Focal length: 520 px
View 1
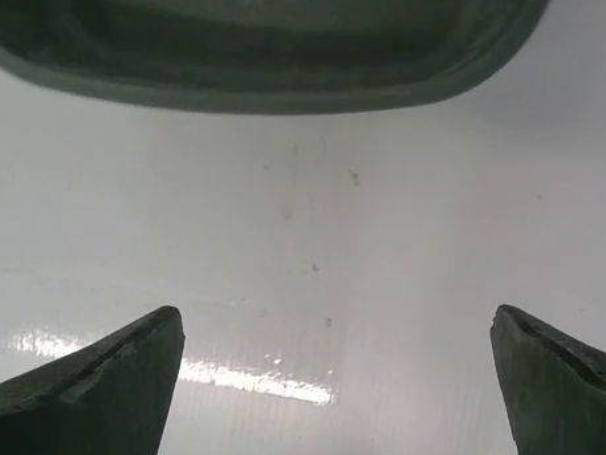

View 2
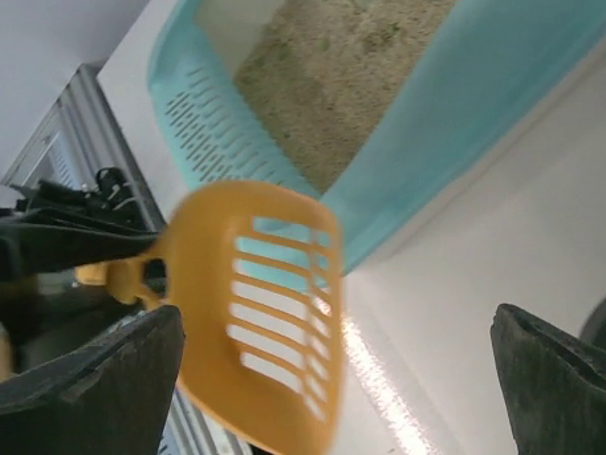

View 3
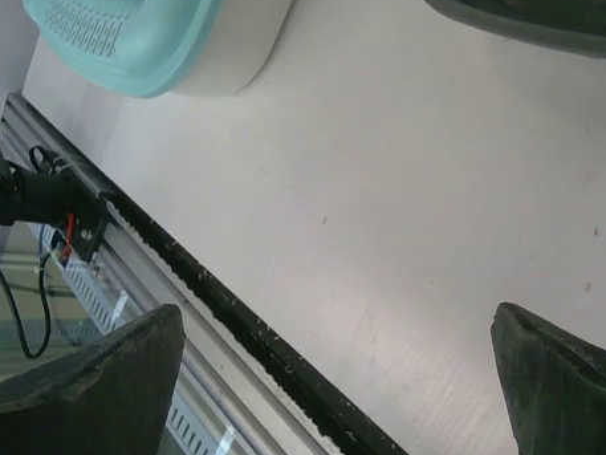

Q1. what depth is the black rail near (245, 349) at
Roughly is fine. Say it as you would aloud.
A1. forty-five centimetres

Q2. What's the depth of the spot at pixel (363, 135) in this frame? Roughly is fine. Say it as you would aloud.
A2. forty centimetres

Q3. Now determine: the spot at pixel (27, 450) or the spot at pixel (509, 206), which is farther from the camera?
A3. the spot at pixel (509, 206)

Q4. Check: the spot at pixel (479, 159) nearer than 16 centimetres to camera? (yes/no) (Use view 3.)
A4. no

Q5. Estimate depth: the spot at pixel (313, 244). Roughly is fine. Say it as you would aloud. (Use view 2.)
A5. twenty-one centimetres

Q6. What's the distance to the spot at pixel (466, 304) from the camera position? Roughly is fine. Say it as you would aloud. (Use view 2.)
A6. forty centimetres

